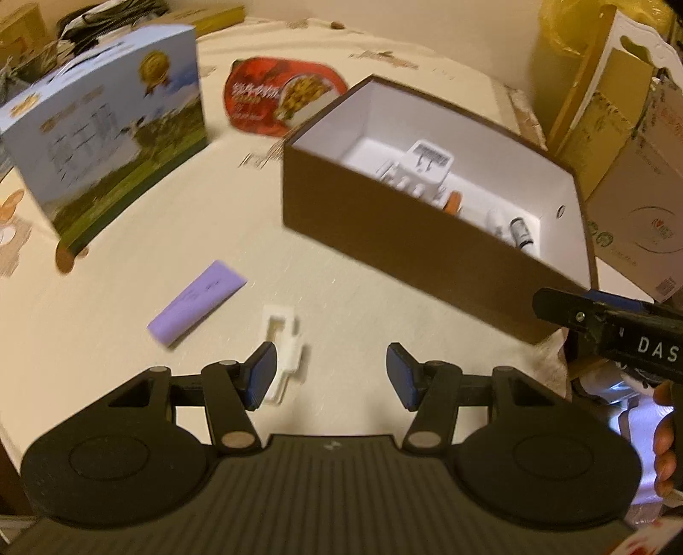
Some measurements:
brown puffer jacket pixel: Not found
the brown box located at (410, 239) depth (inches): 11.4
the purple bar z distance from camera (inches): 11.3
